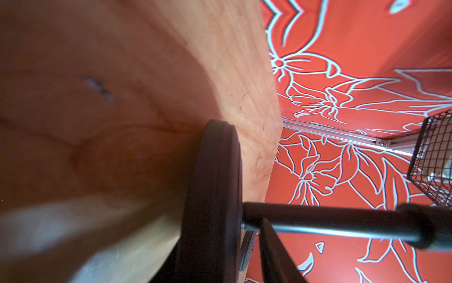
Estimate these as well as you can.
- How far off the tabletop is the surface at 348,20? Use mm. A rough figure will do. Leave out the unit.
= 88
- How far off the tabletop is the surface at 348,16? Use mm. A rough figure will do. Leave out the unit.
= 87
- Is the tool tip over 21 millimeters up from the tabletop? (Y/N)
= Y.
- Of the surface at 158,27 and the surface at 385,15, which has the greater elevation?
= surface at 385,15
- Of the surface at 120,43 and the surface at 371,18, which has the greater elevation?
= surface at 371,18
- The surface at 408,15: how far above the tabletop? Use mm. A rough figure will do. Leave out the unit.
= 141
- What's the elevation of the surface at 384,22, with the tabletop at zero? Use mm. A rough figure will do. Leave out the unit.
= 124
